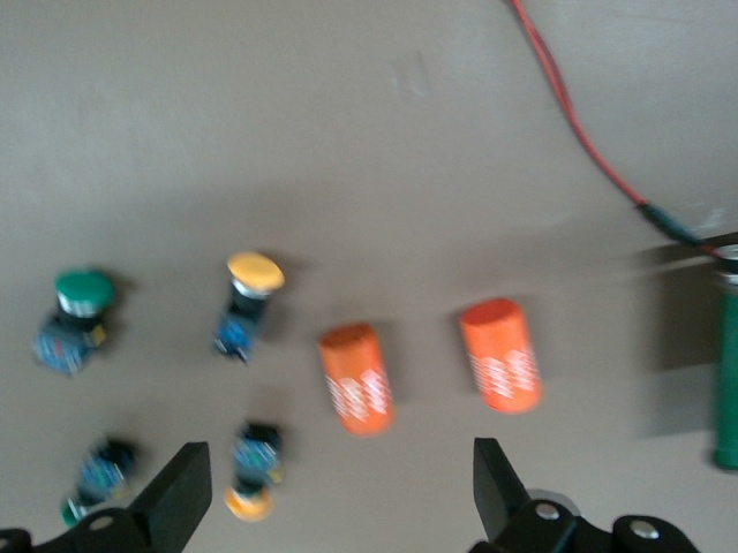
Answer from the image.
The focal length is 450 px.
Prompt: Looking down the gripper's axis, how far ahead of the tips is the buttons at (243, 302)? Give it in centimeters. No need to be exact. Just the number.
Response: 17

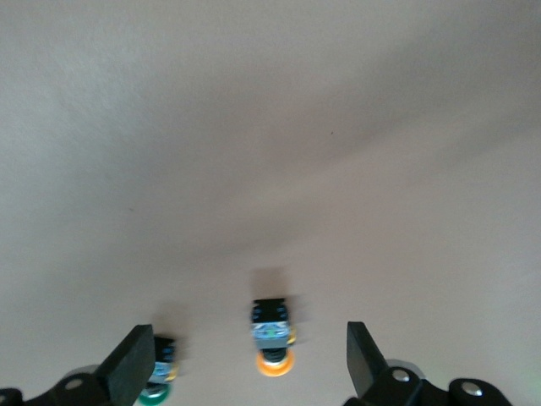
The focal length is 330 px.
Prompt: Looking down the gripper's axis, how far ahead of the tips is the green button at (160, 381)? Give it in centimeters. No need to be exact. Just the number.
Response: 17

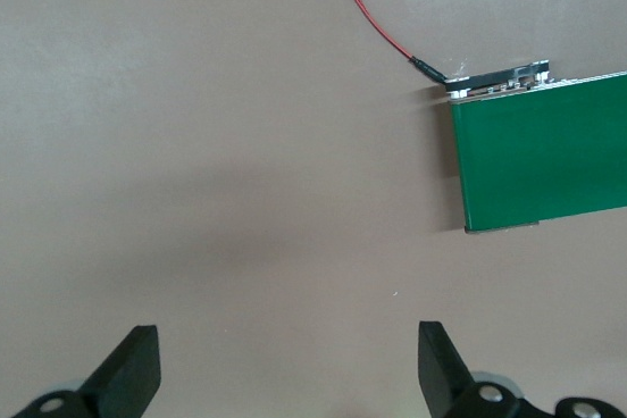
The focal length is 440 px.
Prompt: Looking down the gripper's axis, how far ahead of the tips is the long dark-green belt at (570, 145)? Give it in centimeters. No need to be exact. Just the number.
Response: 32

